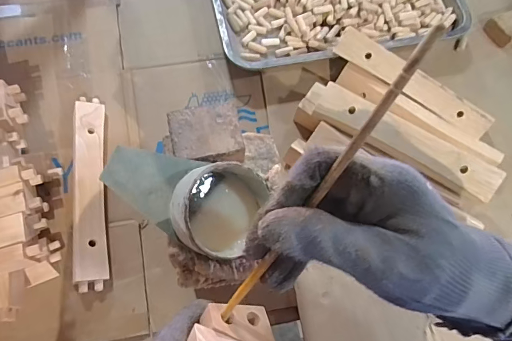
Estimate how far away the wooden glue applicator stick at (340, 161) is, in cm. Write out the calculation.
Edges: (443, 24), (223, 320)
Real size ≈ 17.7 cm
Apparent size = √((443 − 223)² + (320 − 24)²) = 369 px
Focal length ≈ 380 px
Depth = focal length × real size / apparent size = 380 × 17.7 / 369 = 18.2 cm
